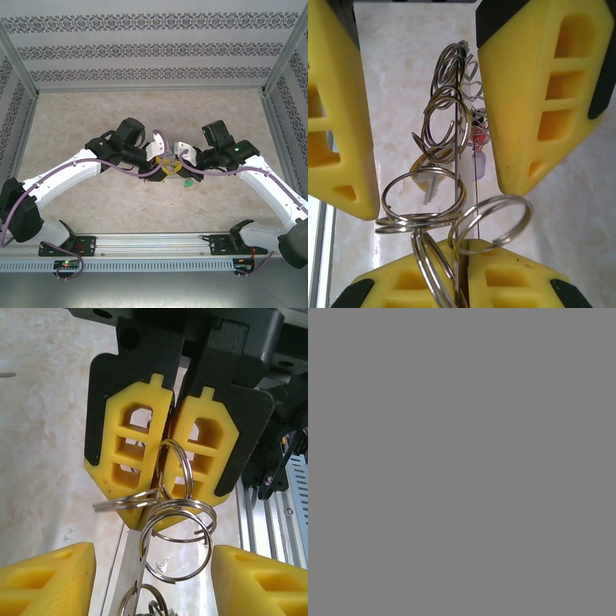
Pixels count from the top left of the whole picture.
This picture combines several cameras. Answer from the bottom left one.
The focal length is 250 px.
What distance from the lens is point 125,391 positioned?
0.253 feet

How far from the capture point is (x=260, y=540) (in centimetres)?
33.3

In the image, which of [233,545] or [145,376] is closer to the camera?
[145,376]

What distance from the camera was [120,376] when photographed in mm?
75

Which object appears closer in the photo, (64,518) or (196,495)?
(196,495)

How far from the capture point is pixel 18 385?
0.379 m

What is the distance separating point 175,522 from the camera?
0.101 metres

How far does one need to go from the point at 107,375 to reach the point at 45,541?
0.855ft

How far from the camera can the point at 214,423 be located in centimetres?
8.1

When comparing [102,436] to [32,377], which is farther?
[32,377]

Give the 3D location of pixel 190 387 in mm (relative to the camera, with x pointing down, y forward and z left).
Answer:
(-22, 74, -11)

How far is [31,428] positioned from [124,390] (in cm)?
31.6

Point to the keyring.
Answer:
(151, 566)

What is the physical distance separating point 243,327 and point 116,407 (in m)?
0.042

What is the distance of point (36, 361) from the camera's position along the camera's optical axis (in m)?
0.410

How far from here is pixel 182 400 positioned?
0.258 ft

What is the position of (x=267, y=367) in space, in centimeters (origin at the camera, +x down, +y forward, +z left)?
(-2.7, 7.1, -3.2)
